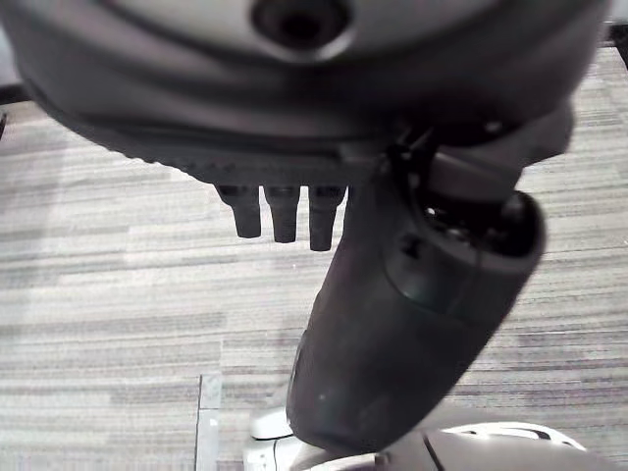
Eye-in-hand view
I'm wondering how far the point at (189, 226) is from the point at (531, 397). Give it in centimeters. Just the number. 77.1
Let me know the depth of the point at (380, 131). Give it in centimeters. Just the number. 5.8
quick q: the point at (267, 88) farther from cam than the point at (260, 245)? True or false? False.
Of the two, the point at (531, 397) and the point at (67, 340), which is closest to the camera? point at (531, 397)
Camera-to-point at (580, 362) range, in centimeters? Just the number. 55.8
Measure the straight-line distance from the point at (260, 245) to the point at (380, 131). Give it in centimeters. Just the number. 60.9
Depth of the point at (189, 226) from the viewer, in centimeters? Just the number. 67.6
